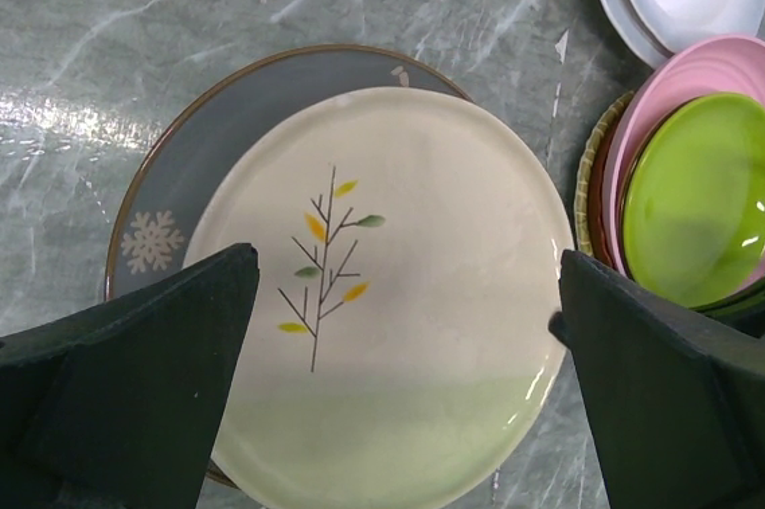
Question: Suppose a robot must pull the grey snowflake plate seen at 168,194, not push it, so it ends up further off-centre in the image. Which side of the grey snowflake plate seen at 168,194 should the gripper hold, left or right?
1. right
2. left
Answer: 2

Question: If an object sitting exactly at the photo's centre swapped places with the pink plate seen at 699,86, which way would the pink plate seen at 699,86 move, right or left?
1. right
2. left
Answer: 2

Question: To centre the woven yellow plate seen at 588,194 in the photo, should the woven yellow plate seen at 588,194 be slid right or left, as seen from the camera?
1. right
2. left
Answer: 2

